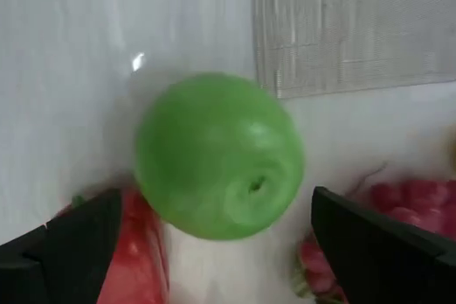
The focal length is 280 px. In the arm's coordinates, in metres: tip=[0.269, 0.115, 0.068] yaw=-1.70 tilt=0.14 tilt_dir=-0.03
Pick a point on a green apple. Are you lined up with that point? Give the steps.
Green apple: pixel (219, 155)
Spot straight below the gripper: (222, 202)
Gap right in the picture ~ -0.001 m
Gap up in the picture ~ 0.019 m
Picture right, in the arm's axes = (cos(yaw), sin(yaw)) = (cos(-1.70), sin(-1.70)) = (-0.129, -0.992)
Picture up, in the arm's axes = (-sin(yaw), cos(yaw)) = (0.992, -0.129)
Move = gap right * picture right + gap up * picture up = -0.001 * (-0.129, -0.992) + 0.019 * (0.992, -0.129) = (0.019, -0.001) m
Goal = tip + move = (0.269, 0.115) + (0.019, -0.001) = (0.288, 0.114) m
Length of the move = sqrt(0.019**2 + (-0.001)**2) = 0.019 m
Lined up (within 0.02 m)? 0.019 < 0.02, so yes
